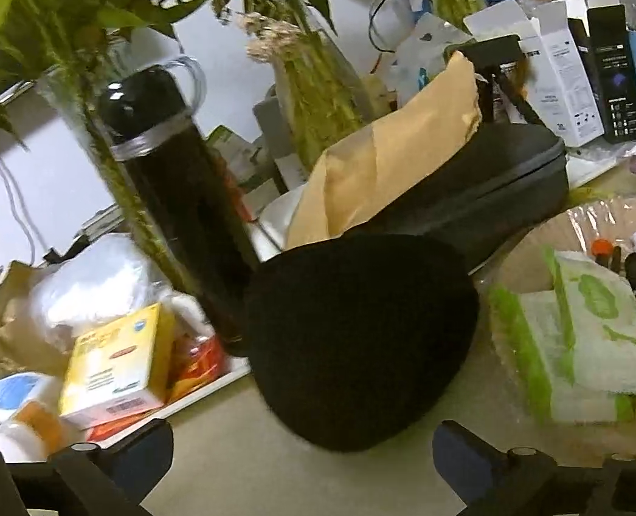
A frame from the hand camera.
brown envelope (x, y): (390, 162)
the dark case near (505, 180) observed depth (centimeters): 32
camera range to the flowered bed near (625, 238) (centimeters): not in frame
